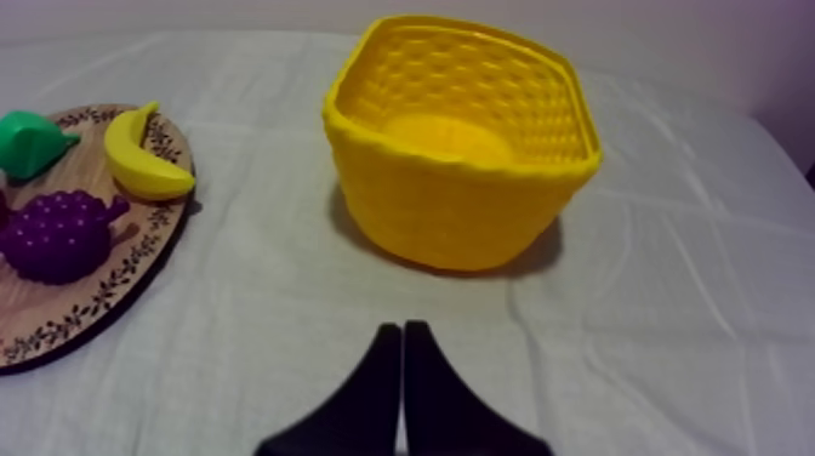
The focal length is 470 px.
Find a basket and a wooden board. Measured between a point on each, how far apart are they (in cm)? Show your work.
Basket: pixel (460, 129), depth ≈ 46.5 cm
Wooden board: pixel (52, 315), depth ≈ 24.6 cm
Offset in the image plane ≈ 33.2 cm
Depth offset = 46.5 - 24.6 = 21.9 cm
Distance = √(offset in the image plane² + depth offset²) = √(33.2² + 21.9²) = 39.8 cm
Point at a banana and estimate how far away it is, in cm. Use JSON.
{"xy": [150, 177], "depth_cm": 30.8}
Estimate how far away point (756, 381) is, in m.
0.31
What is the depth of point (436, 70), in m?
0.44
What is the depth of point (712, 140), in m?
0.58
